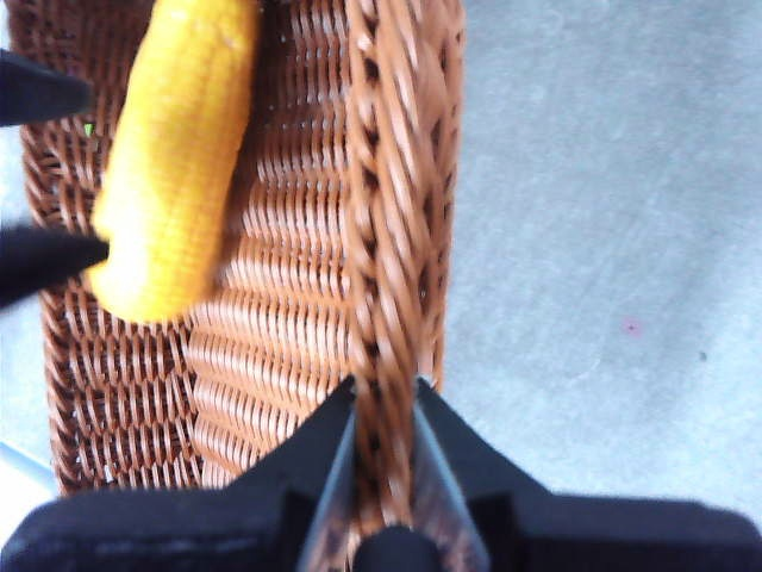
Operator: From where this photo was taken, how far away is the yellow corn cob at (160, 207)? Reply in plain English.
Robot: The camera sees the yellow corn cob at (160, 207) at a depth of 19.4 cm.
